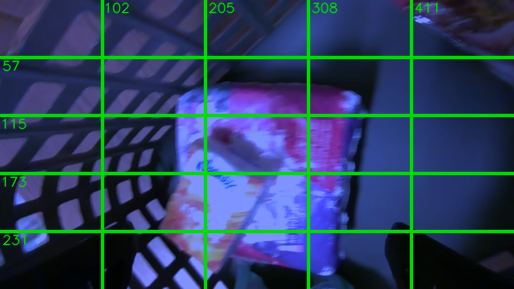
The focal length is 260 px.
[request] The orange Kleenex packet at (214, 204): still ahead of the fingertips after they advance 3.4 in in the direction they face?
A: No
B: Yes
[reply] A
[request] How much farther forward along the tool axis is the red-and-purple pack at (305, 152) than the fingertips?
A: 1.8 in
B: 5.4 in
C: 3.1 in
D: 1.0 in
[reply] C
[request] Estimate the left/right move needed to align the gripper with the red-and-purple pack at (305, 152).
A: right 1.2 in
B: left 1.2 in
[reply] A
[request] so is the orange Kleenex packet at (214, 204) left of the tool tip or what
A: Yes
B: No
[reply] A
